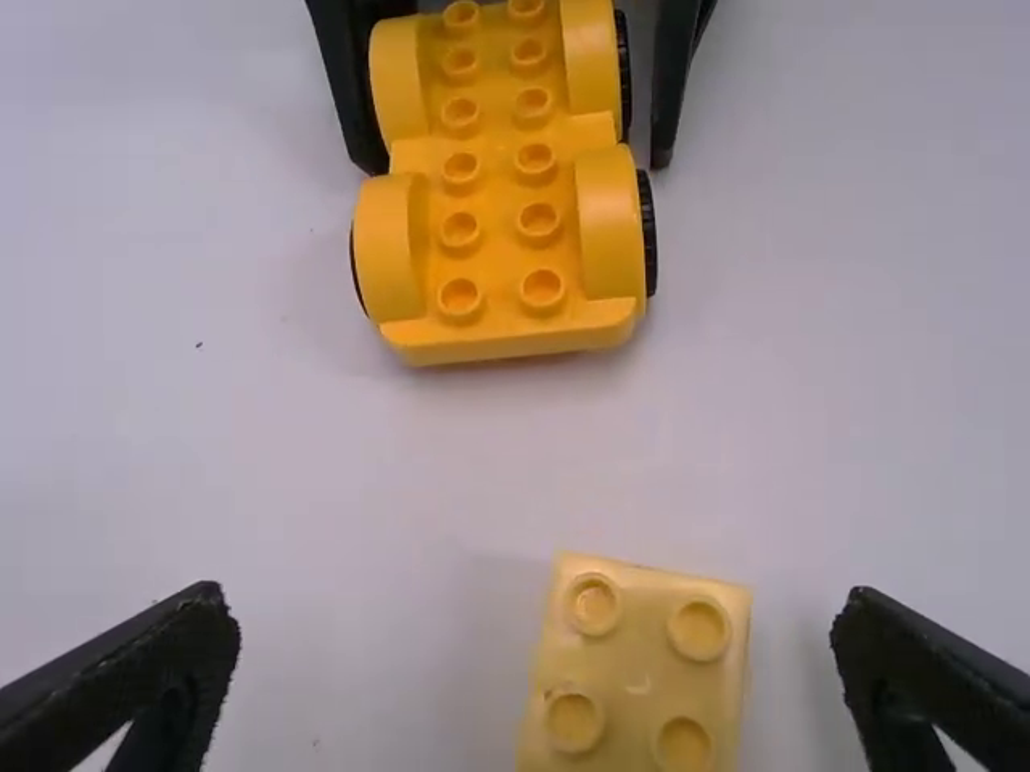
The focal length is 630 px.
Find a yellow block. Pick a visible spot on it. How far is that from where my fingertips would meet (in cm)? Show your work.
Where the fingertips would meet: pixel (531, 620), depth ~ 9.5 cm
Yellow block: pixel (641, 658), depth ~ 9.5 cm
Ahead = object depth - fingertip depth = 9.5 - 9.5 = 0.0 cm
Right of the fingertips ~ 1.7 cm
Down from the fingertips ~ 0.6 cm
Total distance = sqrt(ahead**2 + right**2 + down**2) = sqrt(0.0**2 + 1.7**2 + 0.6**2) = 1.8 cm
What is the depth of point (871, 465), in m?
0.122
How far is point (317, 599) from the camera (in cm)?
12.6
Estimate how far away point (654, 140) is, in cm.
14.6
